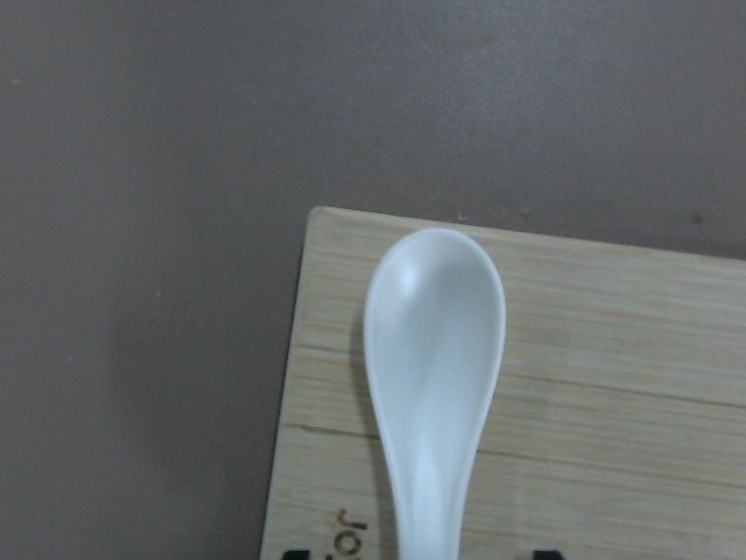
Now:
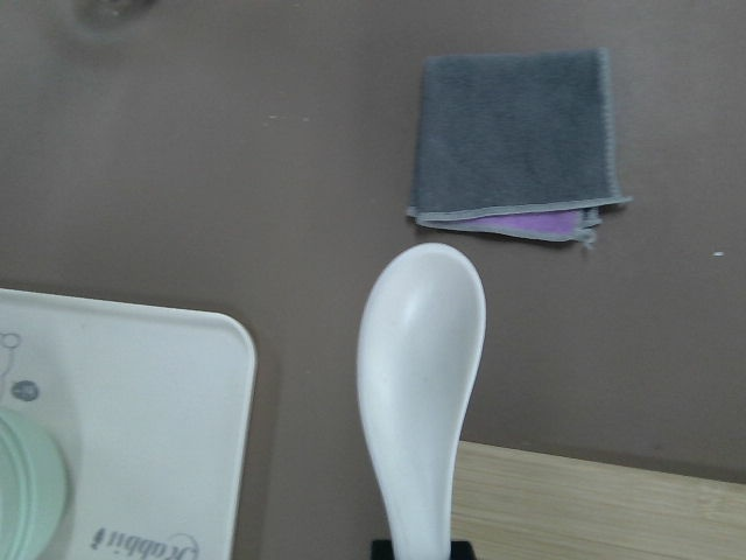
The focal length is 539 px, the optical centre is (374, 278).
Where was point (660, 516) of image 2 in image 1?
[720, 330]
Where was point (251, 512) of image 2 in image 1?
out of view
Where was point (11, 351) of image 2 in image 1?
out of view
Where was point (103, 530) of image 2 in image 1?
out of view
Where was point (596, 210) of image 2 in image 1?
out of view
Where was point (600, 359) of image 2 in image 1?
[611, 60]
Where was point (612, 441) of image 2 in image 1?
[624, 210]
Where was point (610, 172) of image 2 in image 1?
out of view
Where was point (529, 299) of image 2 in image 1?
out of view
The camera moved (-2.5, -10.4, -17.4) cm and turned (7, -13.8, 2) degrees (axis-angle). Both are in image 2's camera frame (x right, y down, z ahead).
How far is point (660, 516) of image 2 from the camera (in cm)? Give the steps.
Match in image 1: (720, 330)
Lens distortion: small
Without the rotation = (720, 330) rotated by (-7, 13.8, -2) degrees = (957, 400)
Shift in x = 957 - 660 = 297 px
Pixels from centre = 957 - 374 = 583 px
Depth = (focal length * move right - pixels from centre * move ahead) / shift = (539 * (-2.5) - 583 * (-17.4)) / 297 = (-1347.5 - (-10144.2)) / 297 = 8796.7 / 297 = 29.6 cm
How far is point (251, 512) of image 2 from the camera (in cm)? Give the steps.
Match in image 1: out of view, so can't triangulate
Depth by eye: about 37.2 cm
